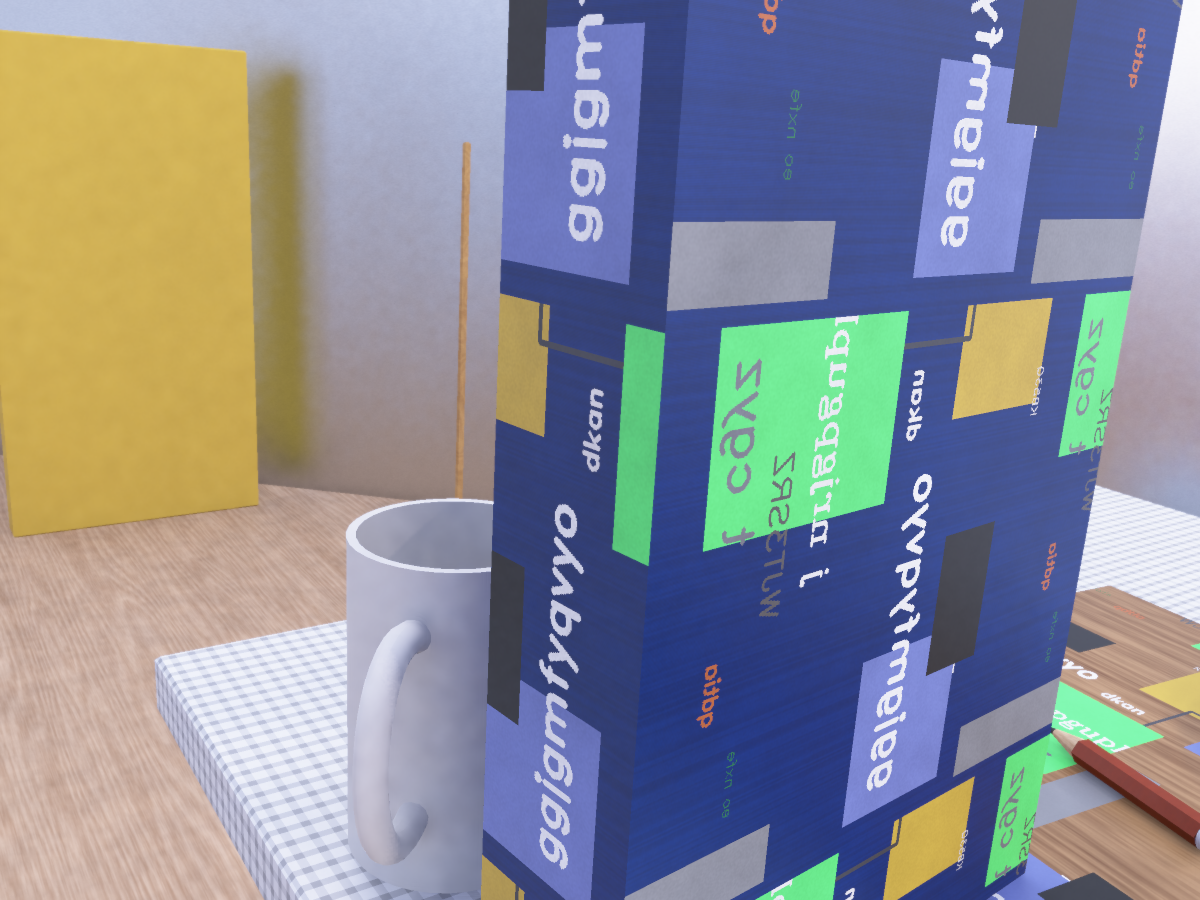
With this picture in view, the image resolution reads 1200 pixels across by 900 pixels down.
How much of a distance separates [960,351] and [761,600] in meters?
0.082

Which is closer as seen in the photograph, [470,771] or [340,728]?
[470,771]

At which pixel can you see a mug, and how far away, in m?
(428,695), 0.338 m

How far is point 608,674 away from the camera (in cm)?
23.7

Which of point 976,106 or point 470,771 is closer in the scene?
point 976,106

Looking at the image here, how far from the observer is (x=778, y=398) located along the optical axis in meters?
0.235

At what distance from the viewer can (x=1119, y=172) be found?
305 mm

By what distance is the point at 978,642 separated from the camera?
0.317 meters

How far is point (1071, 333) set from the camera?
12.16 inches

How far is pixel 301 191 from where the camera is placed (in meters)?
2.794

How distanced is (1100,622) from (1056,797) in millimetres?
191

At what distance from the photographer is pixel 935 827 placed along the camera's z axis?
328mm

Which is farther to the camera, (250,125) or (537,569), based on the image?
(250,125)

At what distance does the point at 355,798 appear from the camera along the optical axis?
30.9 cm

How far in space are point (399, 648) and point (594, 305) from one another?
134mm

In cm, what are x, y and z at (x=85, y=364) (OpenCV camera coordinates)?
(-115.4, -19.2, 253.8)

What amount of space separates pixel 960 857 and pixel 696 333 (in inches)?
8.44

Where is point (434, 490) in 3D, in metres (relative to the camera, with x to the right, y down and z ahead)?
(-0.430, 0.105, 2.938)
